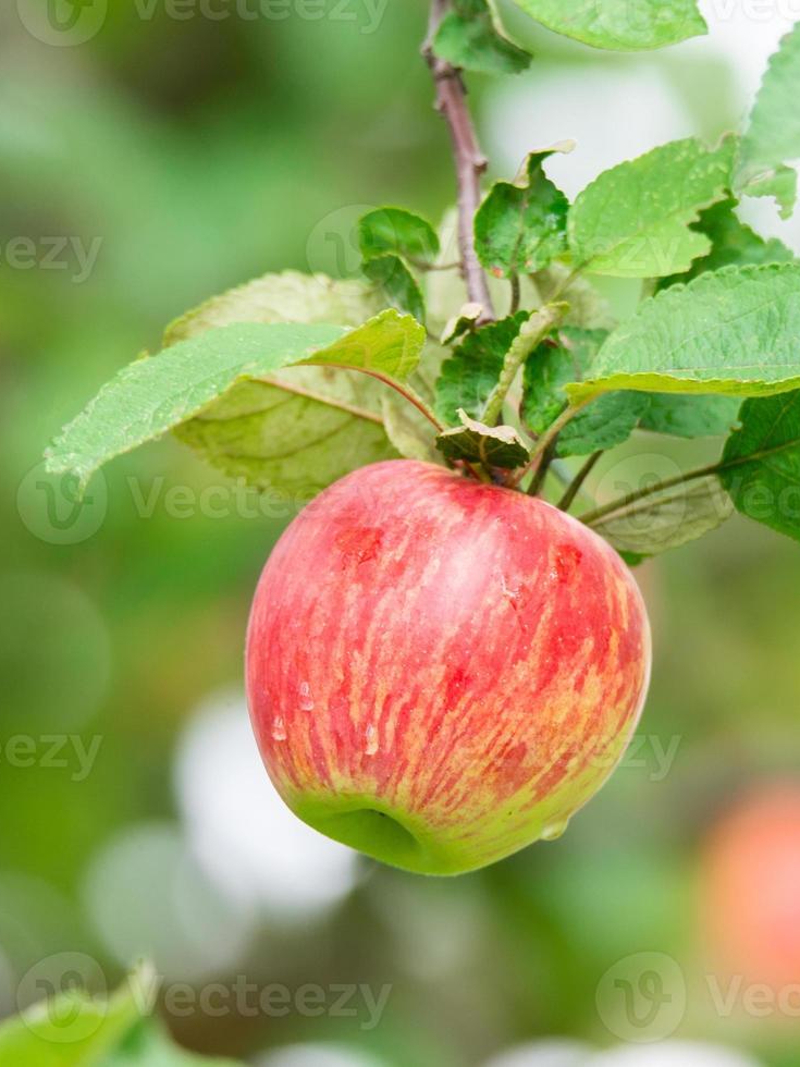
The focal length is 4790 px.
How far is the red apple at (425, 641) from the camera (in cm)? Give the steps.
Edge pixels: (435, 464), (435, 875)
Physical size ≈ 6.8 cm
Size in pixels = 875 − 464 = 411 px
Depth = focal length × physical size ÷ size in pixels = 4790 × 6.8 ÷ 411 = 79.3 cm
